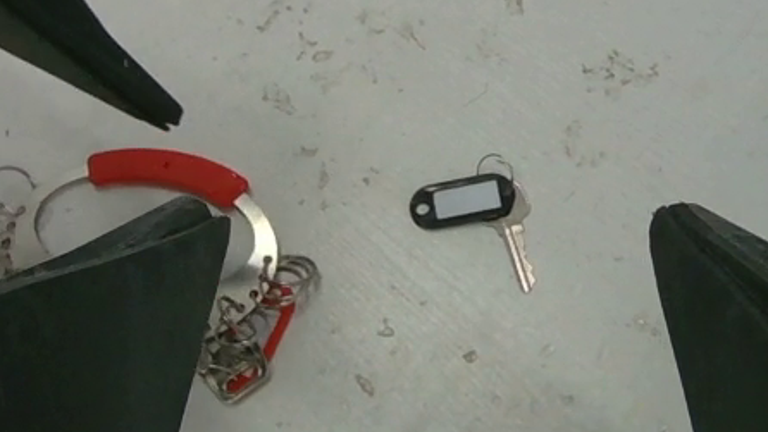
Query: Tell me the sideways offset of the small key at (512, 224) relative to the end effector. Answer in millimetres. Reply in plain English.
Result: The sideways correction needed to align the end effector with the small key at (512, 224) is 32mm to the right.
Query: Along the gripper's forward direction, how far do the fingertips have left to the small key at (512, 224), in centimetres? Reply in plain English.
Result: In the pointing direction, the distance still to close between the jaws and the small key at (512, 224) is 10.0cm.
